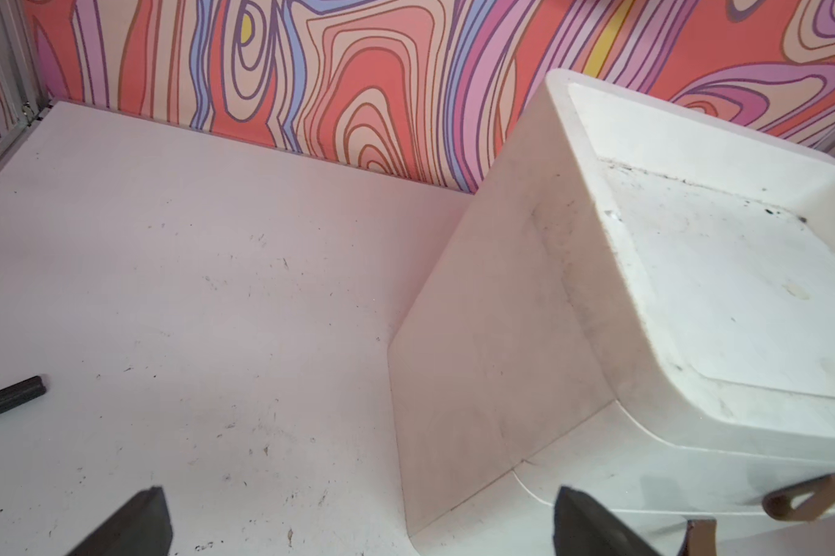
Question: Estimate the left/right move needed to align the gripper with the brown drawer handle at x=834, y=486. In millimeters, please. Don't use digits.
Answer: Right by two hundred twenty-two millimetres

Question: What's the approach distance from the fingertips to the brown drawer handle at x=834, y=486 (millimeters)? Don't use digits.
Answer: Sixty-eight millimetres

